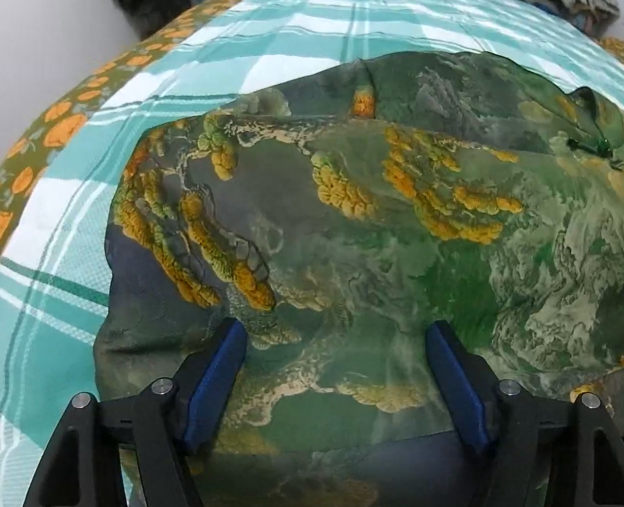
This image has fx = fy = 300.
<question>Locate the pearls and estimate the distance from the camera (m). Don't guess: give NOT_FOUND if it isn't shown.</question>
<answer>NOT_FOUND</answer>
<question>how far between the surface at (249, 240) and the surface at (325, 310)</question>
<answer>0.038 m.</answer>
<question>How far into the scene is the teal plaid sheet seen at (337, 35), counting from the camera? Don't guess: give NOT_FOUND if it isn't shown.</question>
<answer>0.261 m.</answer>
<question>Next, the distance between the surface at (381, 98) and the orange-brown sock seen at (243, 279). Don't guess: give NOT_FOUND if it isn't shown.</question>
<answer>NOT_FOUND</answer>
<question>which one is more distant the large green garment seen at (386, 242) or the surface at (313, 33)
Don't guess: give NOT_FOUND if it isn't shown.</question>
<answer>The surface at (313, 33).</answer>
